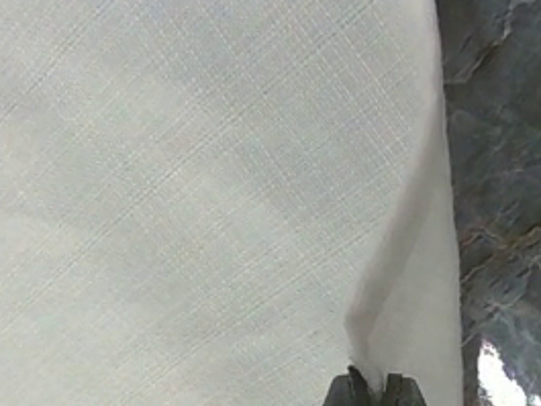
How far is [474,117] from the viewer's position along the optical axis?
0.163 meters

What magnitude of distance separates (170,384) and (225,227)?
0.050 metres

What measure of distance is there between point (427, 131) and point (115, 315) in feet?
0.327

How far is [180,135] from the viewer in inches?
7.65

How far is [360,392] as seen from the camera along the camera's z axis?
0.432 ft

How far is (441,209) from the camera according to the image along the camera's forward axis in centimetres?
17.1

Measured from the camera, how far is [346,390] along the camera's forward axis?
13.1cm

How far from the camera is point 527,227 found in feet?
0.537

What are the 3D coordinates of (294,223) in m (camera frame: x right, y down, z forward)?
(0.006, 0.005, 0.187)

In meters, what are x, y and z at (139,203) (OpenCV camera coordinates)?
(-0.031, 0.000, 0.204)

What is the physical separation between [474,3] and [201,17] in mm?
61

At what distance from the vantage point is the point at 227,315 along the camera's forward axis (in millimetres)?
202

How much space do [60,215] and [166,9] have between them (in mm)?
63

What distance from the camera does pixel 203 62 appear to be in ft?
0.613

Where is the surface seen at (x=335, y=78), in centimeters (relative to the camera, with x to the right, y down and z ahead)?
(1.4, -2.6, 17.4)

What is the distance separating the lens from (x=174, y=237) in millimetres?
203

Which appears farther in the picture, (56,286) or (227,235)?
(56,286)

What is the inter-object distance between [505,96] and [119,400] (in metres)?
0.135
